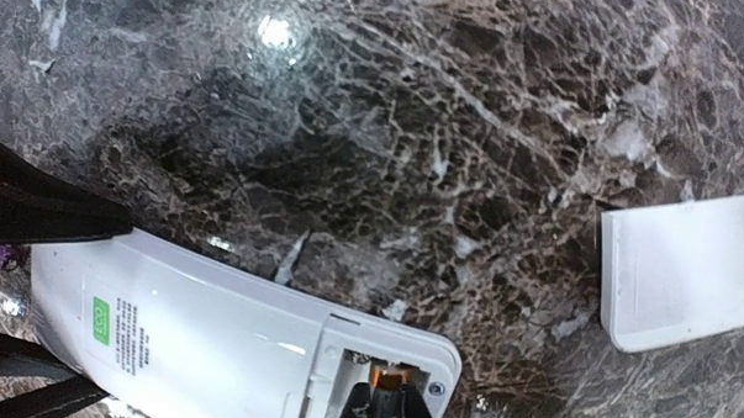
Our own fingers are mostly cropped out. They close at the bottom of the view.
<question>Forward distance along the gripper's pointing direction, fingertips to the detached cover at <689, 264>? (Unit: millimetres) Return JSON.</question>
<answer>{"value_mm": 12}</answer>
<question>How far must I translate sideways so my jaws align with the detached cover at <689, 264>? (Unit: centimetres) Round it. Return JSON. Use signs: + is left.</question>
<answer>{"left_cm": -8}</answer>
